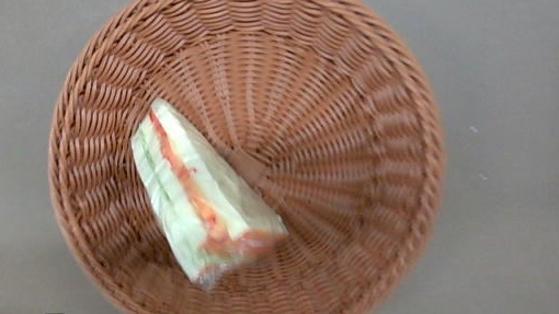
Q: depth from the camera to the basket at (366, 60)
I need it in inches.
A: 12.3
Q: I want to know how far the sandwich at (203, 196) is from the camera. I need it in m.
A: 0.267
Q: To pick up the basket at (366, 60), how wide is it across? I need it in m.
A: 0.291
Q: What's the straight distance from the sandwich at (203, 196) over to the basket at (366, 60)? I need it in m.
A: 0.160
